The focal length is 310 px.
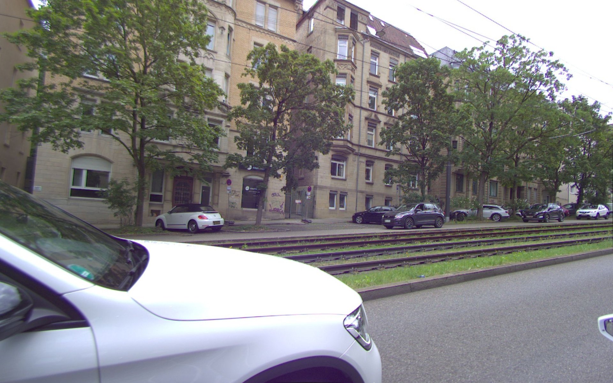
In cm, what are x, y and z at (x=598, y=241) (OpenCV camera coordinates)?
(930, 146, 1009)

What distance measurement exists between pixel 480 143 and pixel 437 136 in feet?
44.1

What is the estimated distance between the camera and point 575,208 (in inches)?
1358

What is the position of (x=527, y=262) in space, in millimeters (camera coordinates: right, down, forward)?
(4795, 1448, 6905)

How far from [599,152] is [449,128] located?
26274 mm

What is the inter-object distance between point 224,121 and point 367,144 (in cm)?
1378

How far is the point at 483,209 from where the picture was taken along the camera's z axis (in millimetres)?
30032

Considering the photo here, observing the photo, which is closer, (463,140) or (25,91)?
(25,91)

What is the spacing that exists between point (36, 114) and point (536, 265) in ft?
54.0

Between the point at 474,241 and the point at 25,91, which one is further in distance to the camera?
the point at 25,91

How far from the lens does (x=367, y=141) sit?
31.9m

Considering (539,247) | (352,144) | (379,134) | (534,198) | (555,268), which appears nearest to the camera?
(555,268)

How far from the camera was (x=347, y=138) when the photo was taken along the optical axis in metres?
27.6

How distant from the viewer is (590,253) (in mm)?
8537

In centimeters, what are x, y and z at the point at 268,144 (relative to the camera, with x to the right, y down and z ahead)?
(-242, -283, 1858)

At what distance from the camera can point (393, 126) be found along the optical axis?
24908 mm

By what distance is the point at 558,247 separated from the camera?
29.6ft

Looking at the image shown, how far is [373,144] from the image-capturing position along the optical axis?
30334 millimetres

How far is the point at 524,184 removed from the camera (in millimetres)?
44594

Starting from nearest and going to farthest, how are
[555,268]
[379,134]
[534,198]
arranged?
[555,268], [379,134], [534,198]

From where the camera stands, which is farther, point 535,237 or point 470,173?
point 470,173

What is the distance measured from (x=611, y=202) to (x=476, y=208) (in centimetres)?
3157

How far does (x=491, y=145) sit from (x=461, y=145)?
374cm
